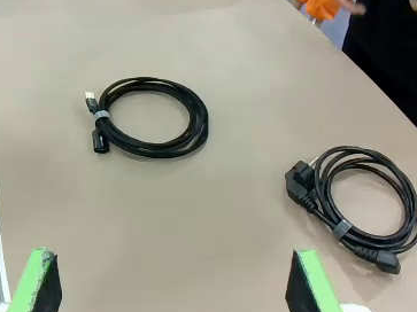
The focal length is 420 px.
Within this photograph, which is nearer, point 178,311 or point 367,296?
point 178,311

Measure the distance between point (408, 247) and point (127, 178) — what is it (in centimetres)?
34.2

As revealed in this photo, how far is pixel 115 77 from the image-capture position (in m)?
0.606

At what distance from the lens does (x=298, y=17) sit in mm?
777

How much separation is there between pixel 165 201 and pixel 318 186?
175 mm

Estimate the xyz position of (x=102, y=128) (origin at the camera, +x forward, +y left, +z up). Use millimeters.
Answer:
(506, 131, 34)

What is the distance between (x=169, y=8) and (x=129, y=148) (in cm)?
37.7

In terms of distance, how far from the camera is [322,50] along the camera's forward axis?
711 mm

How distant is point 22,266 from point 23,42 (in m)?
0.423

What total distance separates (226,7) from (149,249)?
20.86 inches

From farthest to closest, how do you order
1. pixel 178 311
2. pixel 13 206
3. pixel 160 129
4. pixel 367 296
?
pixel 160 129
pixel 13 206
pixel 367 296
pixel 178 311

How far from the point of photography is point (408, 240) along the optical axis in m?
0.459

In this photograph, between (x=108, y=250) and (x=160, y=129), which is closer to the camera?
(x=108, y=250)

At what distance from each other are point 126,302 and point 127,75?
13.86 inches

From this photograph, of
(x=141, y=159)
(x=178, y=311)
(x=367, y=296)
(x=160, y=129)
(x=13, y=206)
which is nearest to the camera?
(x=178, y=311)

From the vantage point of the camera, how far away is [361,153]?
0.521 m

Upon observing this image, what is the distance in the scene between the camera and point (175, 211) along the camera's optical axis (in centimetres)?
46.0

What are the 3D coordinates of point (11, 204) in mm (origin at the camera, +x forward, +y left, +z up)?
(441, 226, -57)

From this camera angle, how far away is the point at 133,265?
0.411 m

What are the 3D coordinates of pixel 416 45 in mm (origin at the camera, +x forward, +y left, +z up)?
(664, -374, 194)

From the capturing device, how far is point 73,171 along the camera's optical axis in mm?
483

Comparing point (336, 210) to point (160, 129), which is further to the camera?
point (160, 129)

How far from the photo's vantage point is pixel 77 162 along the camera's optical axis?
49.2 cm
